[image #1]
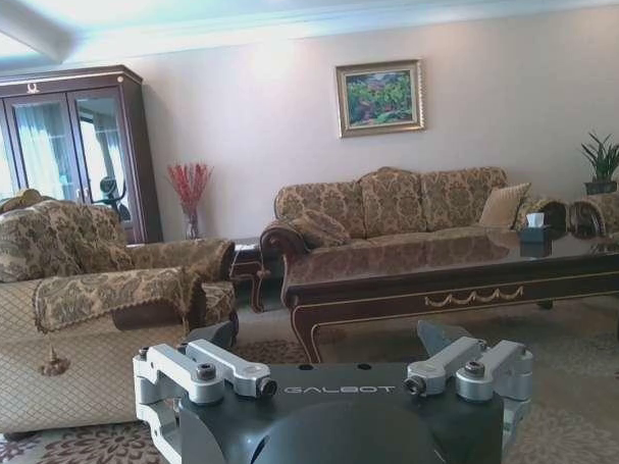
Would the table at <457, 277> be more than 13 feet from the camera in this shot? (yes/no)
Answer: No
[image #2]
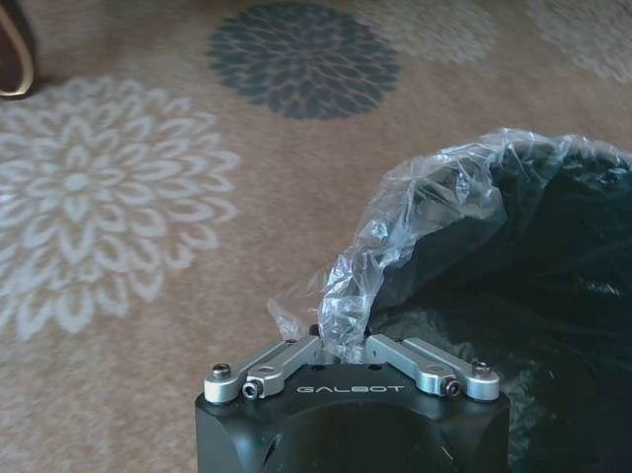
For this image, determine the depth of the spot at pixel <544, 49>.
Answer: Around 2.9 feet
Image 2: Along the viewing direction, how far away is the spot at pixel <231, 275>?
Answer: Around 1.6 feet
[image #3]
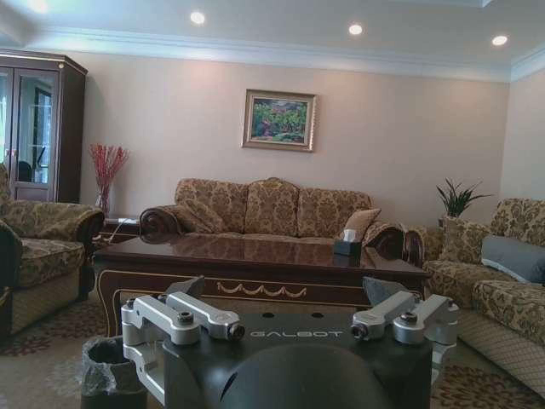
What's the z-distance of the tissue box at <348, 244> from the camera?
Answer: Around 6.5 feet
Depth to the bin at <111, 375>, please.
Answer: Around 3.4 feet
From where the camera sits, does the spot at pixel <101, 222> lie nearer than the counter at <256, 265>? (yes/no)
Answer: No
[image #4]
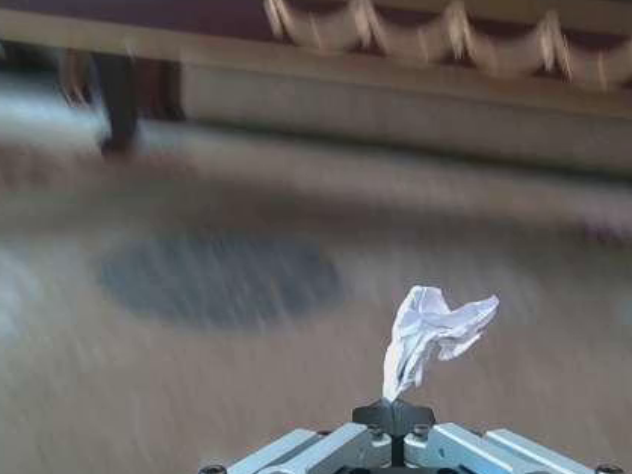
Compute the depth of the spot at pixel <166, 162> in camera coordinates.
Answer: Around 5.1 feet
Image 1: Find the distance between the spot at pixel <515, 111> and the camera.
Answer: Around 12.3 feet
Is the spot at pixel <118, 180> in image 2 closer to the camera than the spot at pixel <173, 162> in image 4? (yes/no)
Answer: Yes
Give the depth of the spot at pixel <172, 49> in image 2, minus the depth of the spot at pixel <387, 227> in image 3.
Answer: -6.8 feet
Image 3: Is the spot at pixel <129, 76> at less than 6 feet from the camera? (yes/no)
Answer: No
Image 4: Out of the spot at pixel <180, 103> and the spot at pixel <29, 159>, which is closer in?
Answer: The spot at pixel <29, 159>
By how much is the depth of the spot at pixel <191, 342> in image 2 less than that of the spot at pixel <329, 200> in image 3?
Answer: 9.7 feet
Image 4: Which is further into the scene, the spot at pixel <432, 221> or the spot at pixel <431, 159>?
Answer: The spot at pixel <431, 159>
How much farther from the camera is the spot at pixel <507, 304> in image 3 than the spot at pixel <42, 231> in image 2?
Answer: 3.6 feet
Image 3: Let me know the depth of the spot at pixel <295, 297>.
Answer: Around 5.5 feet
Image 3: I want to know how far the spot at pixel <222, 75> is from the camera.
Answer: Around 12.1 feet
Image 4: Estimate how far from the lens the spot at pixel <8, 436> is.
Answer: Around 1.7 feet
